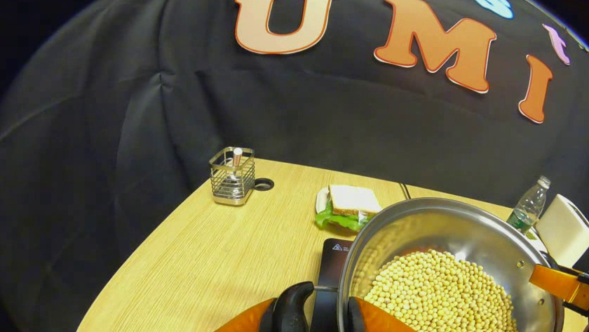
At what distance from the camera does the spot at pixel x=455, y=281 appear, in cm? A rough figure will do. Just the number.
15
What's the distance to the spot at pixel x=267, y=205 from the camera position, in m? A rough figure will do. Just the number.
0.45
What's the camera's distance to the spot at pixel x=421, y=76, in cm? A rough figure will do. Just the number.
50
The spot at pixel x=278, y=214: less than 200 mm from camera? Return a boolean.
False
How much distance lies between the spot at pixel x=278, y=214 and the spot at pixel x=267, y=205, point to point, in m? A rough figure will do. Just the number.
0.04
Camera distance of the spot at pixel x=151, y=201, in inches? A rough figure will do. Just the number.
26
